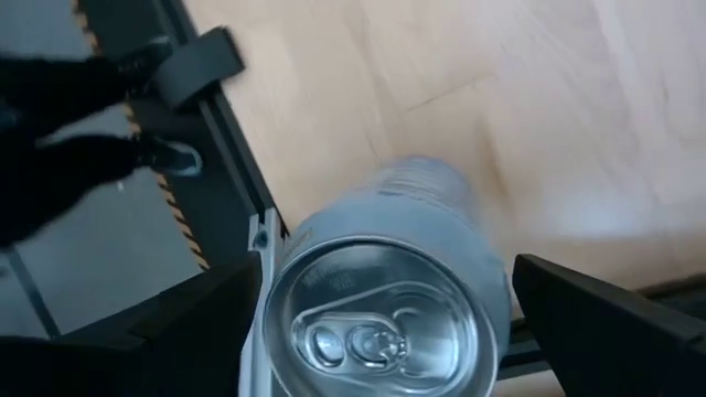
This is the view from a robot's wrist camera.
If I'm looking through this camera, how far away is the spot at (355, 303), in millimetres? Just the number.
98
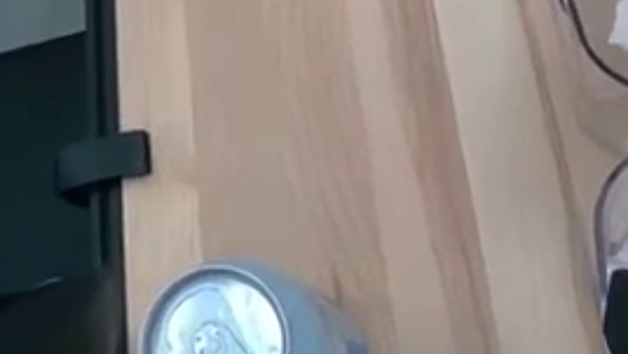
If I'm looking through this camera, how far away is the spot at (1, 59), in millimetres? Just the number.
1525
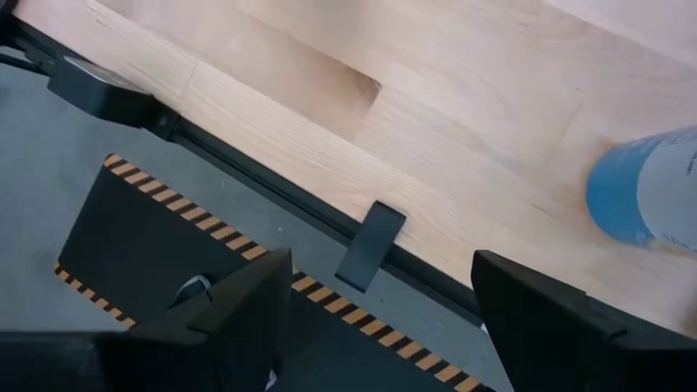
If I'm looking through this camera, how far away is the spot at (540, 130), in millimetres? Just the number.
229
